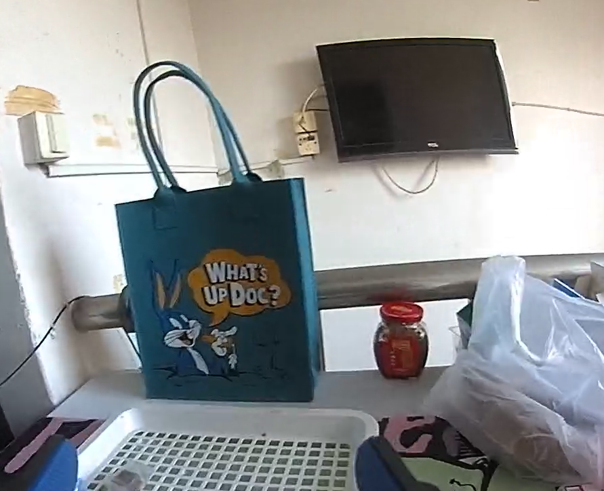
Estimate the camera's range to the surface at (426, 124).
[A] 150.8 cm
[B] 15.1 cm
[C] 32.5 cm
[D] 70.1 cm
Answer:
[A] 150.8 cm
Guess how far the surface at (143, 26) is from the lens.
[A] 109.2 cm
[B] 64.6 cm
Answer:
[A] 109.2 cm
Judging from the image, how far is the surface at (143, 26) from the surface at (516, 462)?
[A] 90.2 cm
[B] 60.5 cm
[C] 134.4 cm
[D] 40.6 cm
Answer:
[C] 134.4 cm
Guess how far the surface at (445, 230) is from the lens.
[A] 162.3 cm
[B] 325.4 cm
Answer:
[A] 162.3 cm
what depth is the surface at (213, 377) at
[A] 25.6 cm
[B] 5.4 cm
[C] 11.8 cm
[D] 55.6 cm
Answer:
[D] 55.6 cm
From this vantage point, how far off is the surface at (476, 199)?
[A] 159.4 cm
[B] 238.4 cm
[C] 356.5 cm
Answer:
[A] 159.4 cm
